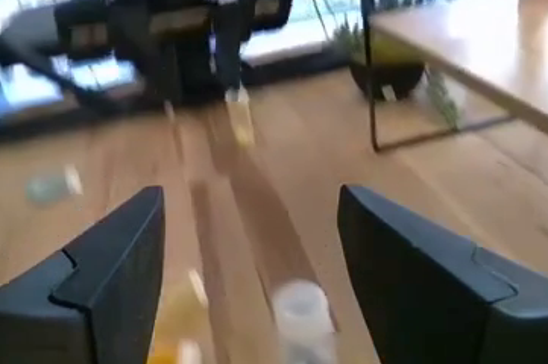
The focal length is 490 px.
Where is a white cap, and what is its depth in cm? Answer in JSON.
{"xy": [299, 301], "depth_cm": 28.5}
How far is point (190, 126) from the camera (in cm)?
66.0
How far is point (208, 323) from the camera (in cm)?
35.6
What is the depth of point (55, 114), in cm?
72.6
